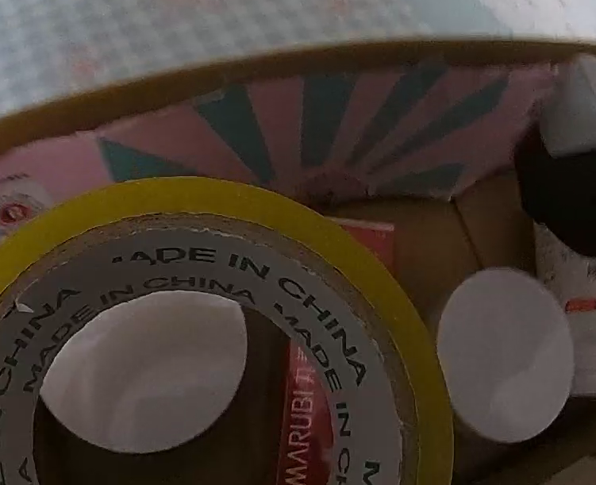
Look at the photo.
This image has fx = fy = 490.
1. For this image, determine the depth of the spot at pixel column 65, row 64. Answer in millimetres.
226 mm.
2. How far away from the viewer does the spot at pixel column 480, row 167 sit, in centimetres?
22.1 cm.
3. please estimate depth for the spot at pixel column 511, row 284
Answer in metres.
0.177 m.
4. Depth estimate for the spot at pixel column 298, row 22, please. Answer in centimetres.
25.9 cm.
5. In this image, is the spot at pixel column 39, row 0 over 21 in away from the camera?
Nope.
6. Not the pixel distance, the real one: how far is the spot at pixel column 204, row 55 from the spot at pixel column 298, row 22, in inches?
2.4 in.
